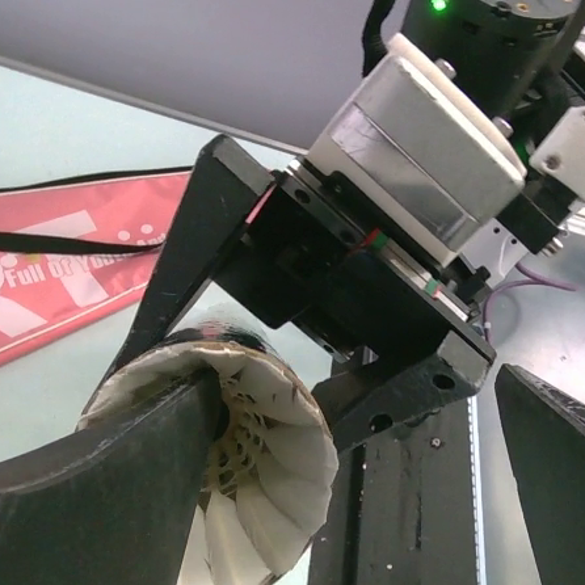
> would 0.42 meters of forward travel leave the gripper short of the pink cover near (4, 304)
nope
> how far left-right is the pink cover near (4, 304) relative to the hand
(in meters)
left by 0.314 meters
